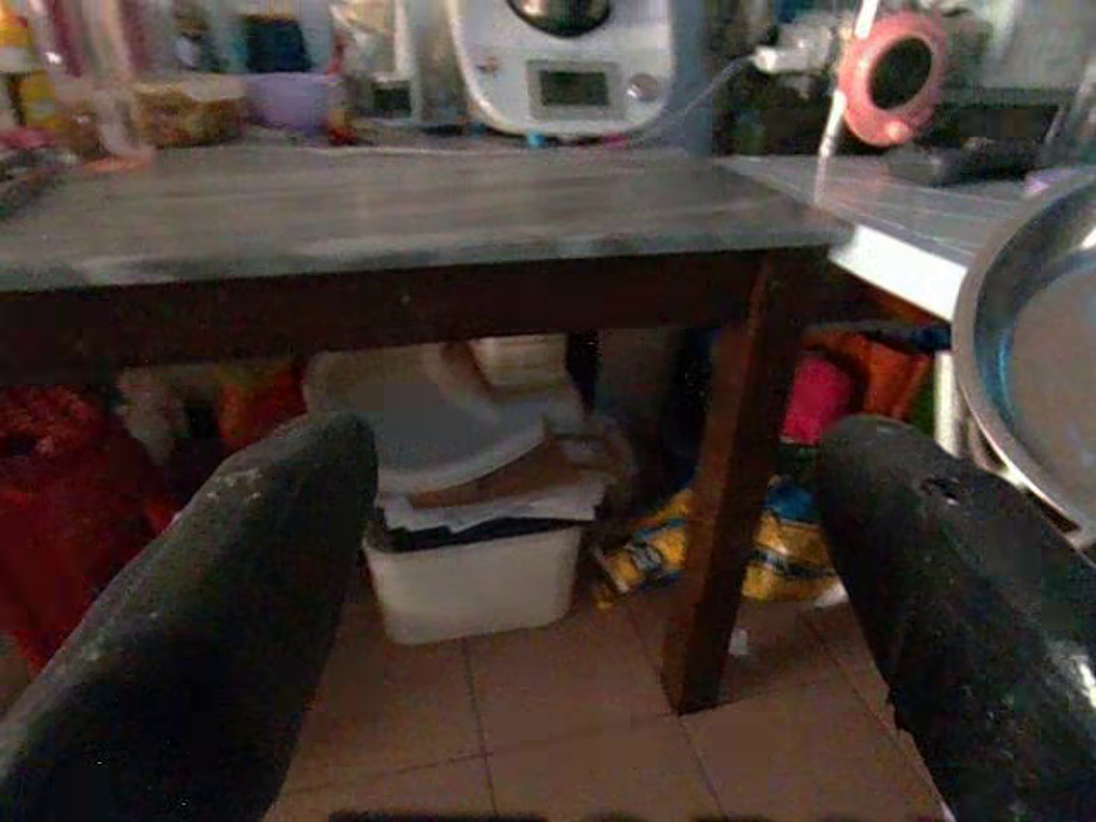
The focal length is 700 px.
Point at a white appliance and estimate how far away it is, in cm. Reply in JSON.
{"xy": [603, 81], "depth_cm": 87.9}
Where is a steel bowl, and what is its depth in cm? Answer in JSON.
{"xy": [1024, 312], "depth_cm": 24.2}
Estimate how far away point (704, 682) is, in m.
0.95
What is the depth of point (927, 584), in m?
0.07
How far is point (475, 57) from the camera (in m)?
0.86
